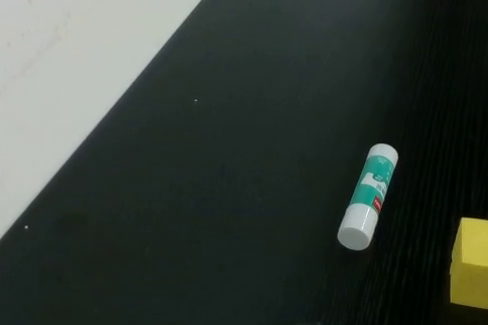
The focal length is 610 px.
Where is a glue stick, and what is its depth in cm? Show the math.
Location: (356, 230)
Edge pixels: (354, 192), (383, 201)
Apparent size = √((383 - 354)² + (201 - 192)²) = 30 px
Physical size ≈ 1.9 cm
Distance = focal length · physical size / apparent size = 610 · 1.9 / 30 = 38.6 cm
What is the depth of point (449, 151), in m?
0.437
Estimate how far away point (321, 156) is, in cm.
44.0
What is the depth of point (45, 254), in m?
0.381
